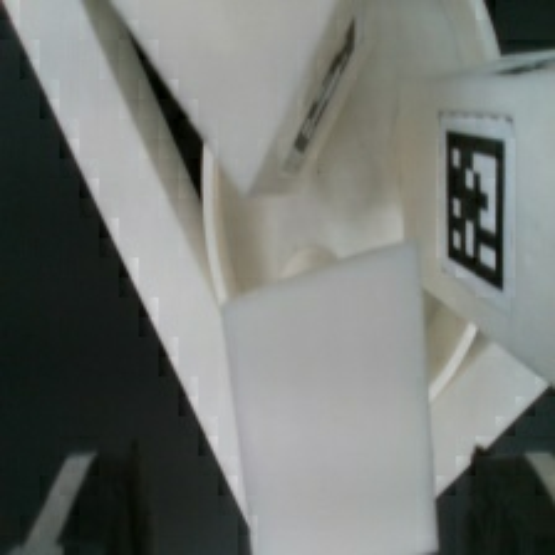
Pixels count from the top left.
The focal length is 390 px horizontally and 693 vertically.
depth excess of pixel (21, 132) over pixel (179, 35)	92 millimetres.
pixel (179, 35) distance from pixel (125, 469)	46 millimetres.
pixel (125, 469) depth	74 millimetres.
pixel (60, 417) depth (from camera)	177 millimetres.
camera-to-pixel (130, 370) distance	173 millimetres.
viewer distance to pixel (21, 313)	169 millimetres.
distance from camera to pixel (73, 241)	164 millimetres.
